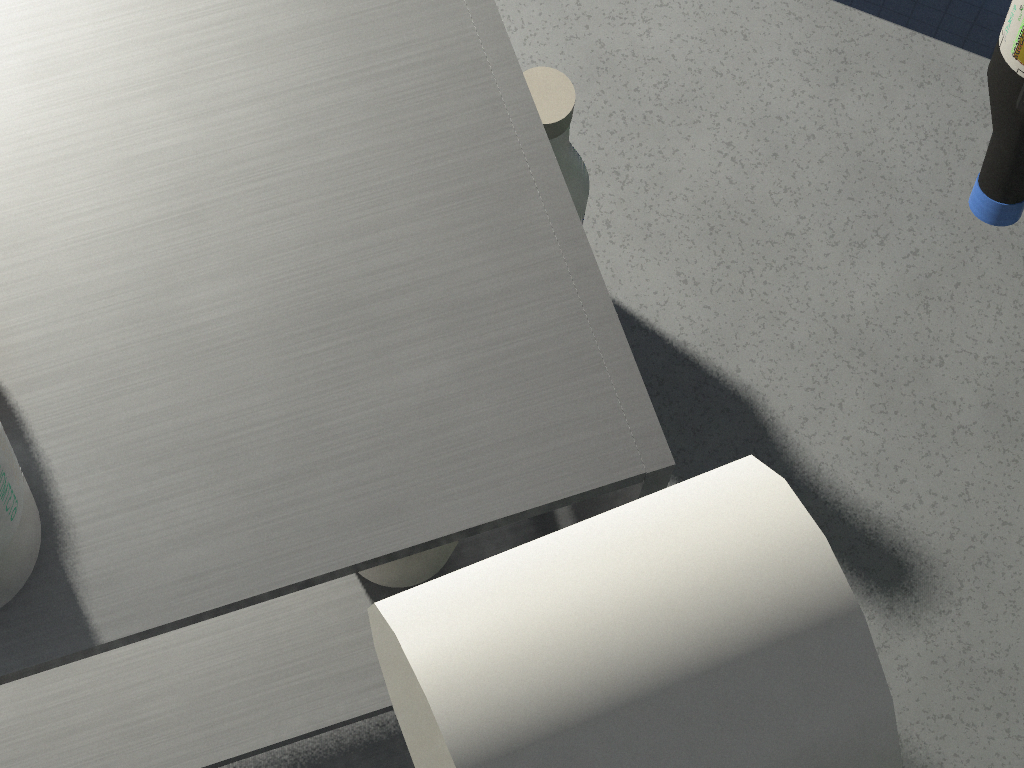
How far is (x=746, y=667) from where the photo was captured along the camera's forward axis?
51.5 cm

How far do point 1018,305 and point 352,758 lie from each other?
1.488 feet

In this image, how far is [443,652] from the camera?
1.695ft

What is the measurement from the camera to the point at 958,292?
50.94 inches

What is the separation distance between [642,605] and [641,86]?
0.84 metres

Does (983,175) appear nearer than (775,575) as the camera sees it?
No

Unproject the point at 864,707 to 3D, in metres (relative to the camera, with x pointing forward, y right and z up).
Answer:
(0.521, 0.080, -0.074)

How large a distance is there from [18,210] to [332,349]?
0.12 m

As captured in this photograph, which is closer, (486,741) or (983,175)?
(486,741)

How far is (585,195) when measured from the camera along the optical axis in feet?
3.75

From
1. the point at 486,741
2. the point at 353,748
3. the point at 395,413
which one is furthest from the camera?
the point at 353,748

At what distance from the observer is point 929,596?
1229 mm

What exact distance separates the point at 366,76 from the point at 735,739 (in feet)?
1.19

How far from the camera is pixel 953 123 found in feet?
4.37

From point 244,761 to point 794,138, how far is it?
18.70 inches

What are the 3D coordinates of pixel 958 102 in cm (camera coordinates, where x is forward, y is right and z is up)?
(133.7, 26.1, 16.4)

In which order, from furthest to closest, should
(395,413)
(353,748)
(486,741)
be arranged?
1. (353,748)
2. (395,413)
3. (486,741)

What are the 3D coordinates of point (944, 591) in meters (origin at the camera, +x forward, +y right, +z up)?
(1.230, 0.232, -0.111)

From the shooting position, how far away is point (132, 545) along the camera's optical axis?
74.1 centimetres

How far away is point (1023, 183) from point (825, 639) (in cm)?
76.0

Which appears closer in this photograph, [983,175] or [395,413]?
[395,413]

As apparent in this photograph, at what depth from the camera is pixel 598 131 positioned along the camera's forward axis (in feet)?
4.32

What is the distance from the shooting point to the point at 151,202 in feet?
2.57
